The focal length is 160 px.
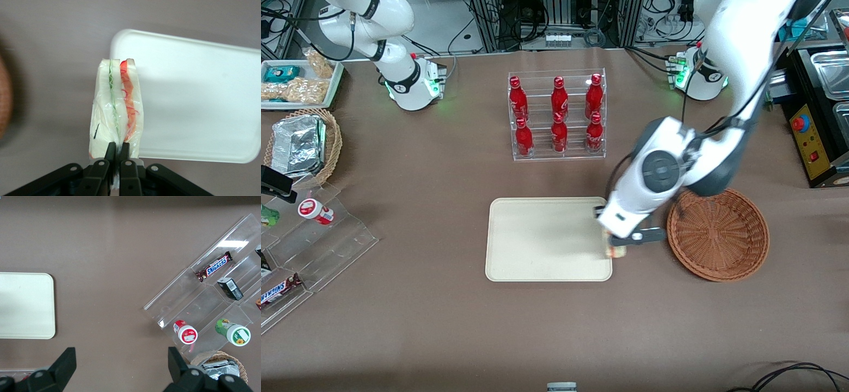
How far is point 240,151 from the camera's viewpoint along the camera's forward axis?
0.39 metres

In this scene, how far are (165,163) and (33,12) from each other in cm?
41.4

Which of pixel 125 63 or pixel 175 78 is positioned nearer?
pixel 125 63

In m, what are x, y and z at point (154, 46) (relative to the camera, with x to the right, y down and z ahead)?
(0.045, -0.104, 0.306)

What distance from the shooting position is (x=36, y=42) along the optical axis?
28.8 cm

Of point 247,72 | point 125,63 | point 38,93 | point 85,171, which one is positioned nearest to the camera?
point 85,171

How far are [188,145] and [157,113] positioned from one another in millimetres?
116

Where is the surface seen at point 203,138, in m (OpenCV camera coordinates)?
(0.171, 0.092, 0.374)

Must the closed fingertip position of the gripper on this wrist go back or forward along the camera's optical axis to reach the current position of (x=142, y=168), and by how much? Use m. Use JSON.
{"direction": "back", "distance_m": 0.045}

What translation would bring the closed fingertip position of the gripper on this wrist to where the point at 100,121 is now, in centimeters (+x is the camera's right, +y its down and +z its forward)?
(-2.2, -2.8, 1.4)

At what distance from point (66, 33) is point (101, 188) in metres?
0.28

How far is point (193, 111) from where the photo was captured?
352mm

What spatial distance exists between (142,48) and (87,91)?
0.454 feet

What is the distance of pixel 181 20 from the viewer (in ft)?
0.98

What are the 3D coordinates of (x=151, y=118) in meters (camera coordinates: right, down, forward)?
(0.043, 0.040, 0.348)

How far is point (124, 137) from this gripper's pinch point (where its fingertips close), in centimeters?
1.5

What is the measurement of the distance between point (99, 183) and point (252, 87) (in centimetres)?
39.2

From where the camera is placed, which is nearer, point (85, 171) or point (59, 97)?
point (85, 171)

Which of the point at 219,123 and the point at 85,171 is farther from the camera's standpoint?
the point at 219,123

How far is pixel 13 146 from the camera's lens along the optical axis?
0.34 metres

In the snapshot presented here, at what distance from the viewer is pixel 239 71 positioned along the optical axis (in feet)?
1.10

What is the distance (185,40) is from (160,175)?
27.8cm

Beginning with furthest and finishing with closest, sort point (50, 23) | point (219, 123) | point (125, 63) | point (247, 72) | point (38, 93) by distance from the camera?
1. point (219, 123)
2. point (247, 72)
3. point (38, 93)
4. point (50, 23)
5. point (125, 63)

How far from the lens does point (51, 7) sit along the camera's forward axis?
0.28 m

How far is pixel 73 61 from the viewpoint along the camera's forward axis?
30.3 centimetres

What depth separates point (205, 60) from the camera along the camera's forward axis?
1.056 feet

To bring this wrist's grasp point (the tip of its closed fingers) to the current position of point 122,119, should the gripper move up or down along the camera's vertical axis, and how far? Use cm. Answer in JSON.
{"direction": "up", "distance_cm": 3.1}
